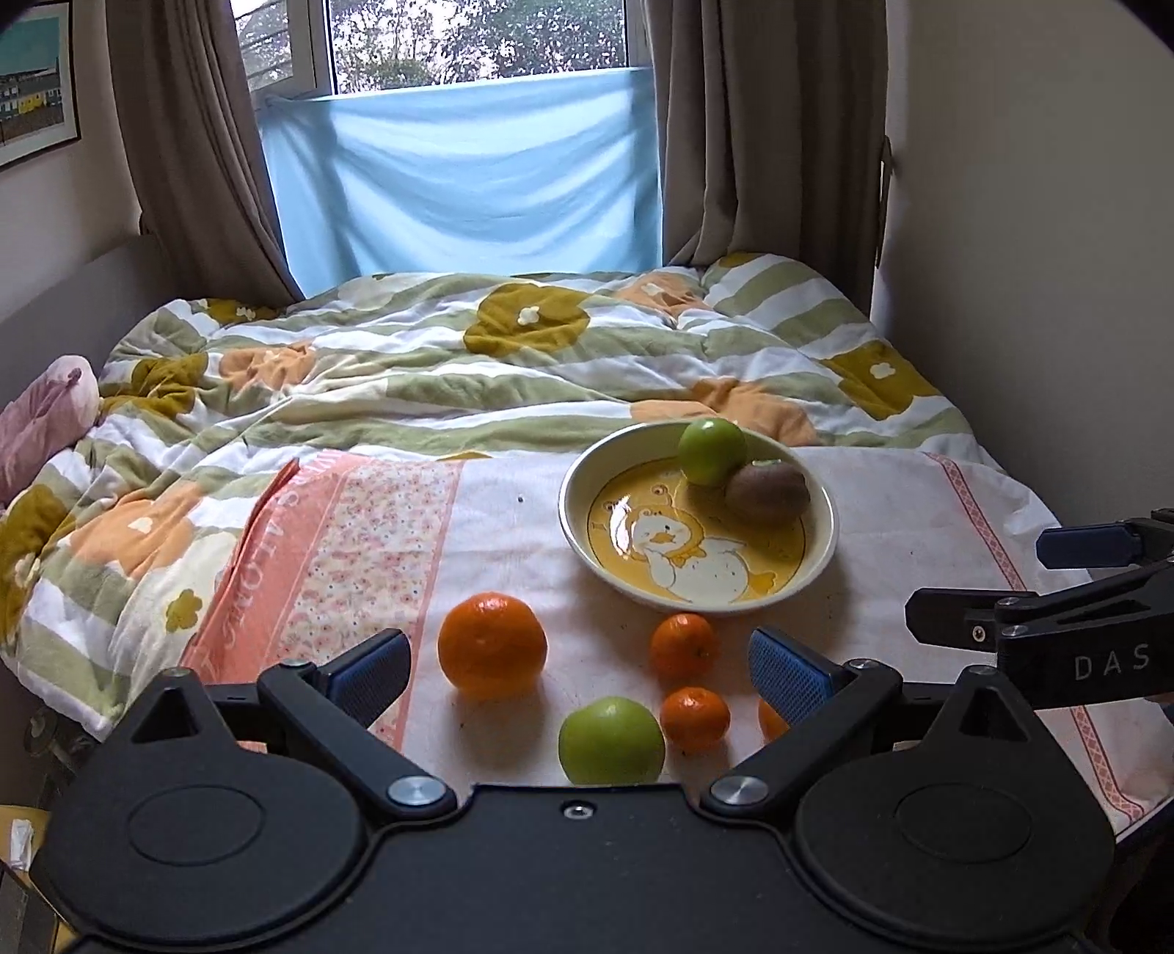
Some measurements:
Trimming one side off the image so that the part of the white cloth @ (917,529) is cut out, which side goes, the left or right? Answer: Right
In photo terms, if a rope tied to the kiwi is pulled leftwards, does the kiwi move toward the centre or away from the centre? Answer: Toward the centre
